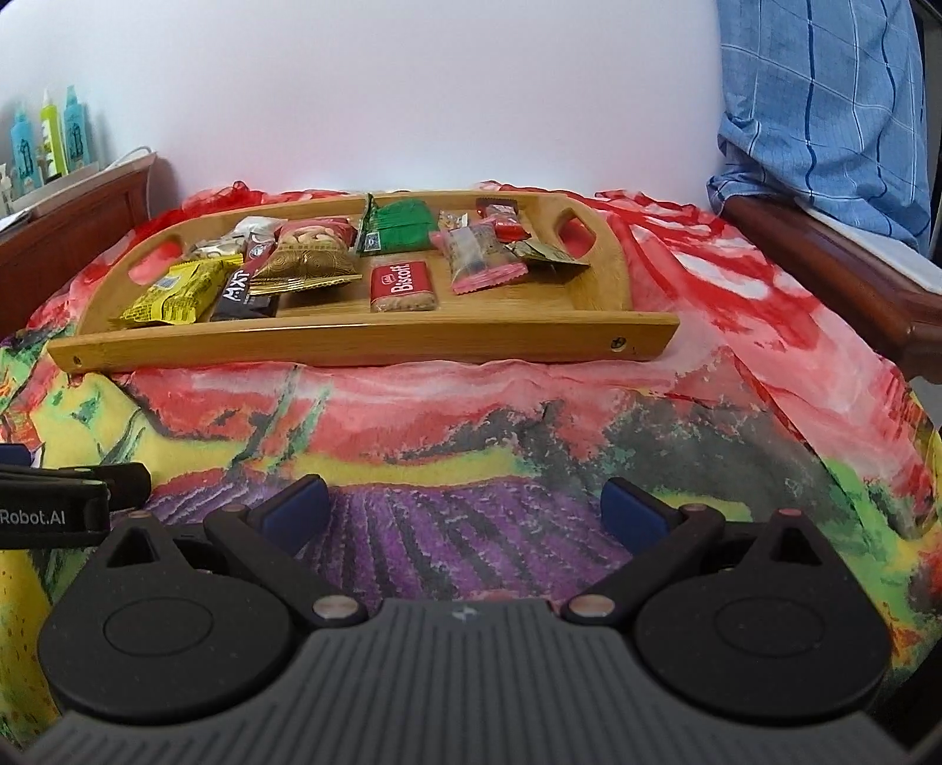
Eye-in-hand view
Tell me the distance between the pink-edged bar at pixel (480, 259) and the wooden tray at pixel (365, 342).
Around 97 mm.
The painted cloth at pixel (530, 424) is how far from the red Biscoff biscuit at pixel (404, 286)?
It's about 114 mm.
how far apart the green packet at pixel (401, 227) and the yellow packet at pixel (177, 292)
They're about 162 mm apart.
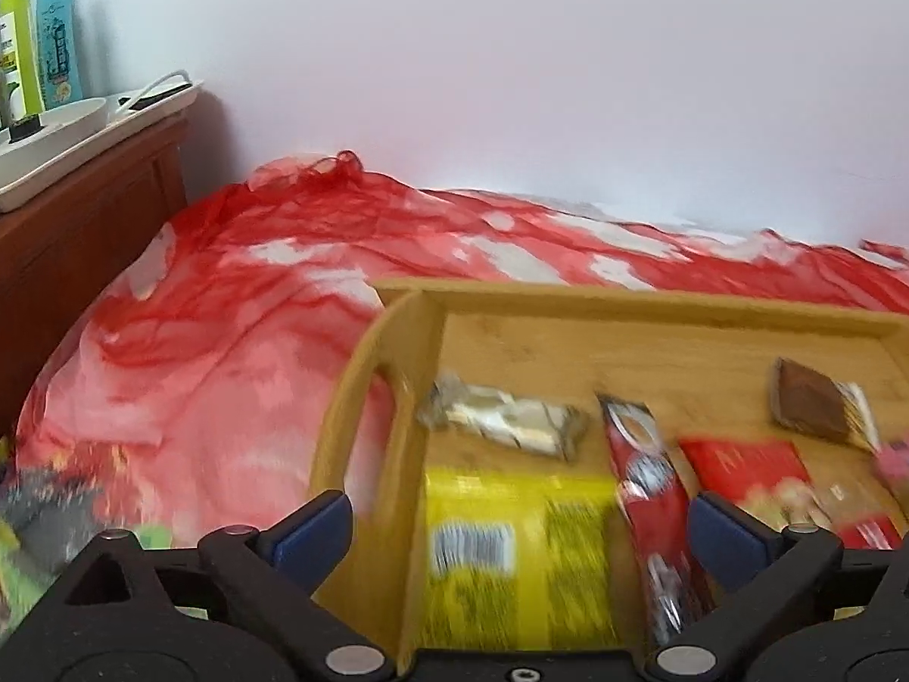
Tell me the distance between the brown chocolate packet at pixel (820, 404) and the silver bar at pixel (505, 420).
Around 163 mm.
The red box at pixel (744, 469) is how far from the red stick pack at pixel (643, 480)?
It's about 41 mm.
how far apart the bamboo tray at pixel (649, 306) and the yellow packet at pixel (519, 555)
They're about 186 mm apart.
